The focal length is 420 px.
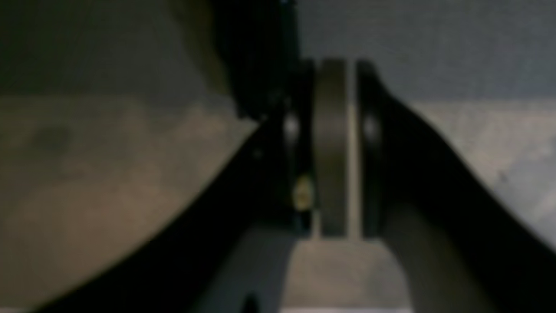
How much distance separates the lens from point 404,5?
0.499m

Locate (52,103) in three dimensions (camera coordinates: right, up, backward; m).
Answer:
(-0.303, 0.075, -0.629)

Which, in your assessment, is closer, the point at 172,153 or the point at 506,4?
the point at 506,4

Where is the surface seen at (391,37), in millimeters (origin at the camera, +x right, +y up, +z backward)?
(148, 156, -524)

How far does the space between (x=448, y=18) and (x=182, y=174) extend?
0.451 meters

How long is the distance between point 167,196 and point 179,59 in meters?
0.243

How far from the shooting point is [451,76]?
1.784 feet

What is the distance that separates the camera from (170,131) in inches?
25.10

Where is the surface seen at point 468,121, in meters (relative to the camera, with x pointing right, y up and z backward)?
(0.279, 0.050, -0.581)

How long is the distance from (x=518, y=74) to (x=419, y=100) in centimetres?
14.1

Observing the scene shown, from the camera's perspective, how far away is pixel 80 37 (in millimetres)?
566

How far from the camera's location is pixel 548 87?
536 mm

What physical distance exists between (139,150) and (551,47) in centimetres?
60.3

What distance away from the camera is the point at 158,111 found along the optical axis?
619mm

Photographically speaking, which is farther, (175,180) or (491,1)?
(175,180)

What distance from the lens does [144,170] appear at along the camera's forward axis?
0.687 metres

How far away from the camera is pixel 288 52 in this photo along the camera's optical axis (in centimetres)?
52.9

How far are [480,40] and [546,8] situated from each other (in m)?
0.089

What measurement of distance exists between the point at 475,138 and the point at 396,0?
0.246 meters

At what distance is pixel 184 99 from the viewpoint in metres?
0.603
